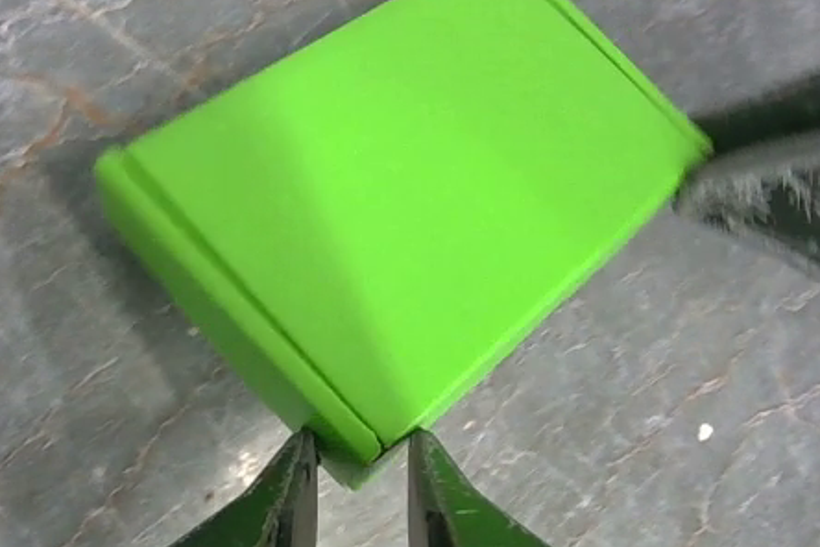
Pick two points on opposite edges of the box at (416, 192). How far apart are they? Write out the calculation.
True size ≈ 8.0 cm
Opposite edges: (293, 54), (536, 327)
Size in pixels = √((536 - 293)² + (327 - 54)²) = 365 px
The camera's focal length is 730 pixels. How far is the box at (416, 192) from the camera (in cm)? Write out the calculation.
Depth = focal length · true size / size in pixels = 730 · 8.0 / 365 = 16.0 cm
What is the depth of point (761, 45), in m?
0.29
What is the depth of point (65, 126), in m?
0.16
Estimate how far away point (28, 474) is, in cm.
15.9
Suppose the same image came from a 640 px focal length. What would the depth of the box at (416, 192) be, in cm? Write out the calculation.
Depth = focal length · true size / size in pixels = 640 · 8.0 / 365 = 14.0 cm
